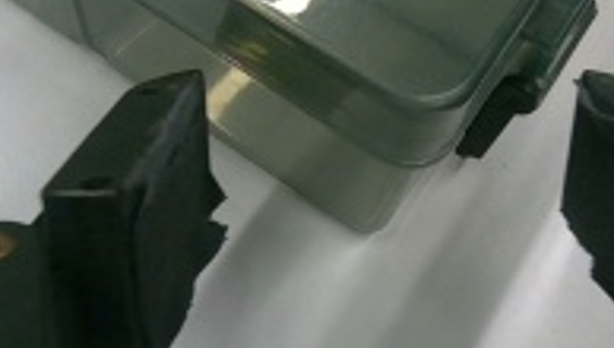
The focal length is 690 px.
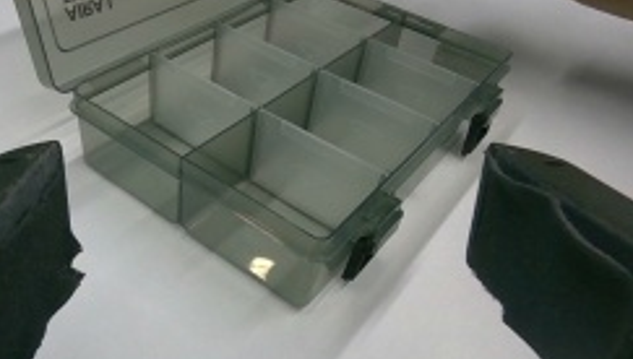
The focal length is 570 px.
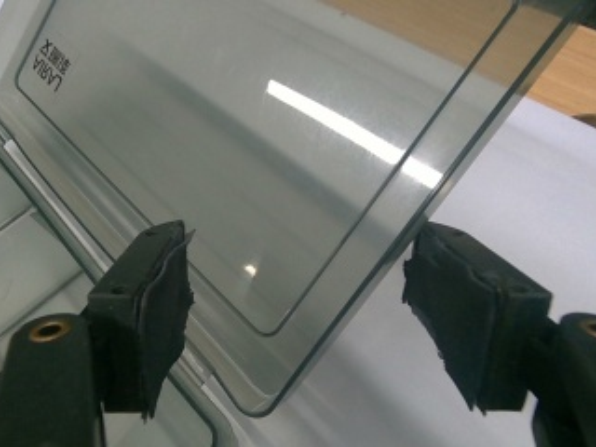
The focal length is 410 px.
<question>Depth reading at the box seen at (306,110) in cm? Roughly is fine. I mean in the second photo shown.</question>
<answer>28 cm.</answer>
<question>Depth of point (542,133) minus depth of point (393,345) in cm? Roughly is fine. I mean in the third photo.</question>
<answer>5 cm.</answer>
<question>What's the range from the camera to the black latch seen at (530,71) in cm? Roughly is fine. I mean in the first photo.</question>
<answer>11 cm.</answer>
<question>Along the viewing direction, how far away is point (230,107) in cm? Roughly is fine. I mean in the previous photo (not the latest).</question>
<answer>25 cm.</answer>
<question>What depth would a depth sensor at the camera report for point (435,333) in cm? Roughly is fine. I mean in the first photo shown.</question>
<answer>11 cm.</answer>
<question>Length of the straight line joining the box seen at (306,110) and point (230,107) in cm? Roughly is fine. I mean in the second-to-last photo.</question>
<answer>5 cm.</answer>
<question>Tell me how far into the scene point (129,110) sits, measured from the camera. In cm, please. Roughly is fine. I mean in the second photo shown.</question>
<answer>27 cm.</answer>
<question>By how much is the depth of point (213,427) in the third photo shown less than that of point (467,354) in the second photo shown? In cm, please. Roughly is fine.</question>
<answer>13 cm.</answer>
